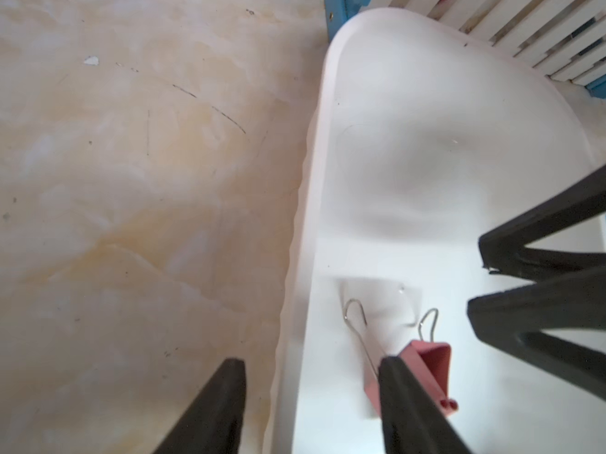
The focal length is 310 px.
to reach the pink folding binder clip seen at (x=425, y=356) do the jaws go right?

yes

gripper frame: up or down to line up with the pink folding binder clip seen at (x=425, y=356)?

down

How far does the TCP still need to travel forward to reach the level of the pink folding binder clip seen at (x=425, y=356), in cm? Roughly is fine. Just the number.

3

